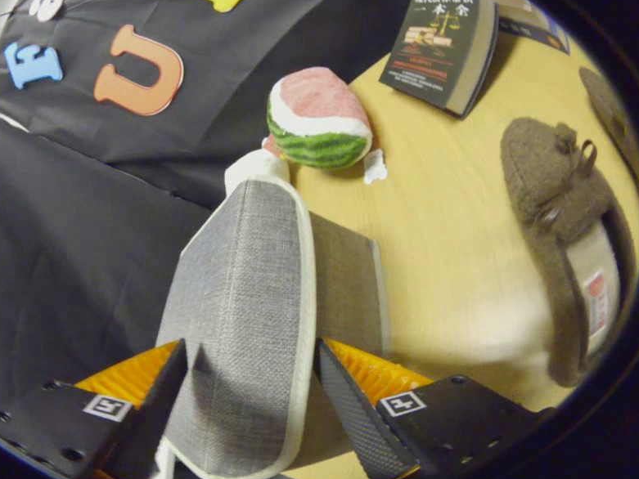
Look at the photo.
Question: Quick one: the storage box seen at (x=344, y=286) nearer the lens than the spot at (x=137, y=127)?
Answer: Yes.

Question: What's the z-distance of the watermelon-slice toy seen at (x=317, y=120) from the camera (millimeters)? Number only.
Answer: 322

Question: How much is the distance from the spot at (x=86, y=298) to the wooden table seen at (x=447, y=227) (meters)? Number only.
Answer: 1.058

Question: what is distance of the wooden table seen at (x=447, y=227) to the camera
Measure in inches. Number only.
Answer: 10.2

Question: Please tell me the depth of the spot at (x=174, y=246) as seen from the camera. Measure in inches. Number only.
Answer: 34.2

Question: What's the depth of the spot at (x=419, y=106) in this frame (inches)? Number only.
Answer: 13.7

